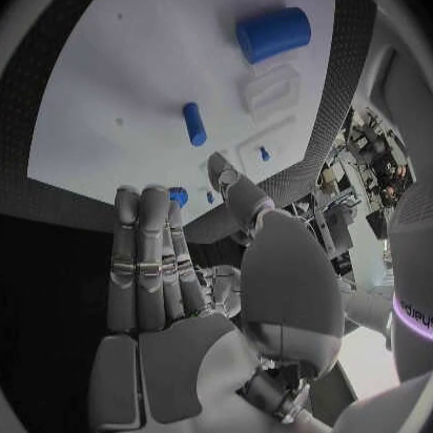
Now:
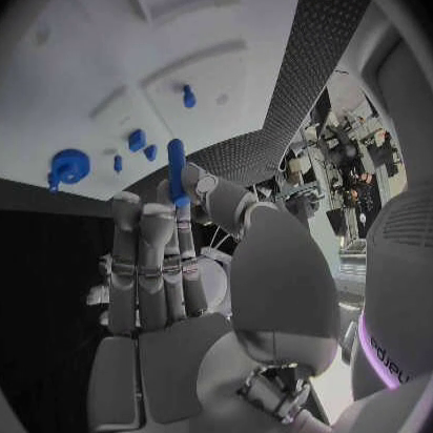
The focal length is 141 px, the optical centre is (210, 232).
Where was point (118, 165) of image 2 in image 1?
[211, 199]
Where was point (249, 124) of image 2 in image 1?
[294, 159]
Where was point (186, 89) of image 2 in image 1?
[262, 149]
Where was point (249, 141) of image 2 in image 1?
[294, 170]
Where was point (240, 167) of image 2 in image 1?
[285, 190]
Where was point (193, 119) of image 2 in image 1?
[261, 164]
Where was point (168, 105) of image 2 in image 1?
[249, 158]
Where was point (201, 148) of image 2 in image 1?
[261, 181]
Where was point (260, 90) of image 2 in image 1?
[302, 138]
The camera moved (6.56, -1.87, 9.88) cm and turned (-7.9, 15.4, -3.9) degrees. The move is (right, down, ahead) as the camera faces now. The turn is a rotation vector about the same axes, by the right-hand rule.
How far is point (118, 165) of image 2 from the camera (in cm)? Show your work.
Match in image 1: (211, 199)
Lens distortion: too large to triangulate
Depth ~ 16.9 cm
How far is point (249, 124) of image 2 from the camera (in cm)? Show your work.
Match in image 1: (294, 159)
Lens distortion: too large to triangulate
Depth ~ 22.4 cm
